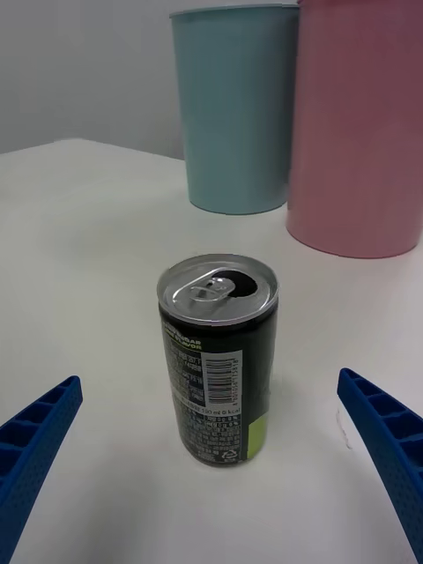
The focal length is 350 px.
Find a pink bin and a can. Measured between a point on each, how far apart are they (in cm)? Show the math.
Pink bin: at (357, 157), depth ≈ 30.5 cm
Can: at (219, 330), depth ≈ 13.0 cm
Gap across the image ≈ 18.2 cm
Depth gap = 30.5 - 13.0 = 17.5 cm
Straight-line distance = sqrt(gap across the image^2 + depth gap^2) = sqrt(18.2^2 + 17.5^2) = 25.2 cm
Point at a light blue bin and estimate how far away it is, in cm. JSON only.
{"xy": [235, 83], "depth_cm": 37.2}
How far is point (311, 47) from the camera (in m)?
0.290
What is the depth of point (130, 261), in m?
0.373
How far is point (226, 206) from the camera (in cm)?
45.8
